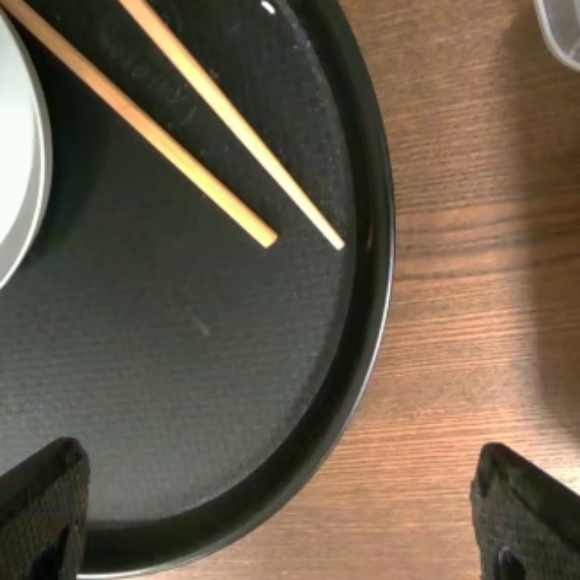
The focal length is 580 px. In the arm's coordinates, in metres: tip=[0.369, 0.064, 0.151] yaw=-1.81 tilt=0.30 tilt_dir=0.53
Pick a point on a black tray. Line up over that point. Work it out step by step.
Black tray: at (169, 343)
Spot straight below the gripper: (356, 270)
Offset right in the picture ≈ -0.087 m
Offset up in the picture ≈ -0.042 m
Picture right, in the arm's axes = (cos(yaw), sin(yaw)) = (cos(-1.81), sin(-1.81)) = (-0.237, -0.972)
Picture up, in the arm's axes = (-sin(yaw), cos(yaw)) = (0.972, -0.237)
Move = offset right × picture right + offset up × picture up = -0.087 × (-0.237, -0.972) + (-0.042) × (0.972, -0.237) = (-0.020, 0.095) m
Goal = tip + move = (0.369, 0.064) + (-0.020, 0.095) = (0.349, 0.159) m
Length of the move = √((-0.020)² + 0.095²) = 0.097 m
Lined up before the move (within 0.02 m)? 0.097 ≥ 0.02, so no
